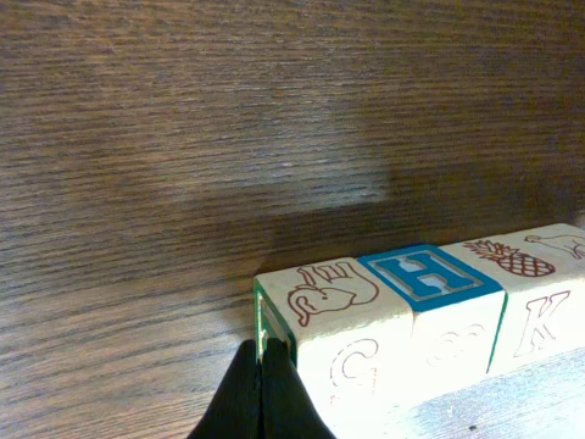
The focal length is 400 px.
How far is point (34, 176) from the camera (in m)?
0.084
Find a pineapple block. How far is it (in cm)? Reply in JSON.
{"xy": [569, 274], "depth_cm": 11.3}
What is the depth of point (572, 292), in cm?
11.5
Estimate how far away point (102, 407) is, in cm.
10.9
